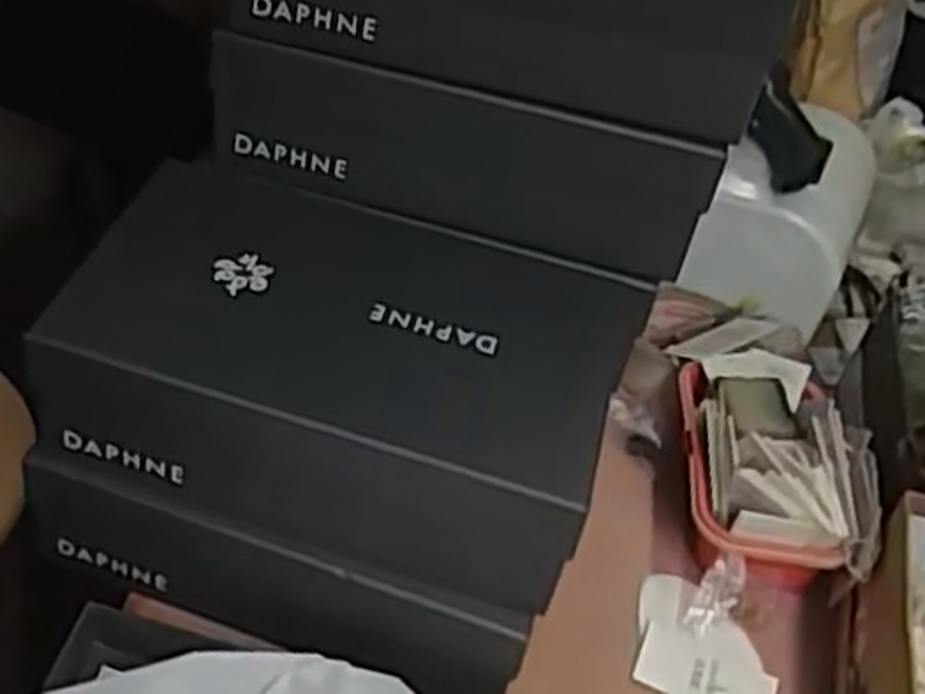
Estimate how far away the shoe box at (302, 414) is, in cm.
65.7
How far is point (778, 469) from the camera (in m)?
0.719
